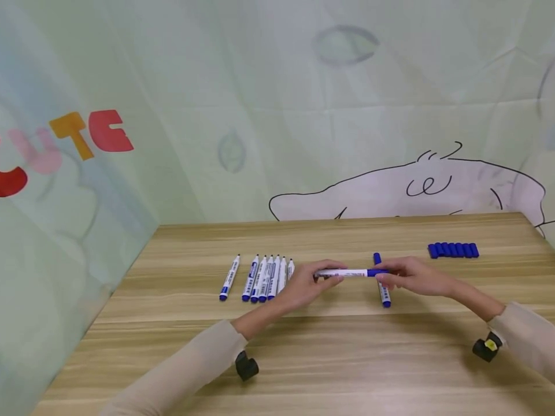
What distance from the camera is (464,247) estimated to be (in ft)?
1.96

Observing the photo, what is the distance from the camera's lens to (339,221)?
2.438 feet

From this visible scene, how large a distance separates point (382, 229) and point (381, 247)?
65mm

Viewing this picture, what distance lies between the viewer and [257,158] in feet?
2.16

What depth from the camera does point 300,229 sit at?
735 mm

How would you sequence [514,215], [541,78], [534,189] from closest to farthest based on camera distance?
[541,78], [534,189], [514,215]

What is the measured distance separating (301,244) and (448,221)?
392mm

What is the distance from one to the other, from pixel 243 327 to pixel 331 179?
40.5 cm

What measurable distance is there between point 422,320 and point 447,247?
212 mm

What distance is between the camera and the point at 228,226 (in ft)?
2.56

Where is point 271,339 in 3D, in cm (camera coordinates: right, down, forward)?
(-1.0, 26.3, 51.6)

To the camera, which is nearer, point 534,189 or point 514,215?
point 534,189

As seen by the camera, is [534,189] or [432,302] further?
[534,189]

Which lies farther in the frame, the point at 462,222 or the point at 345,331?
the point at 462,222

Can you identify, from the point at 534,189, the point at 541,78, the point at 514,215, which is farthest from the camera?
the point at 514,215

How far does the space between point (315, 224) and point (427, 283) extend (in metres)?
0.36

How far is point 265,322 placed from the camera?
1.471 feet

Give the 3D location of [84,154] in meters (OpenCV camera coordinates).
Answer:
(-0.372, -0.116, 0.621)

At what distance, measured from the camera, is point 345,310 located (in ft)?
1.76

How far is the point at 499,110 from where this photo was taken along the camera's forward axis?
52.7cm

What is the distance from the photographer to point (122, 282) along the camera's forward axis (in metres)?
0.69

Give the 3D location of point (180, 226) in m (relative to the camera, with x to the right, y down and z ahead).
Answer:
(-0.252, 0.054, 0.800)

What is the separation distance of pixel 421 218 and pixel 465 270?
19.0cm
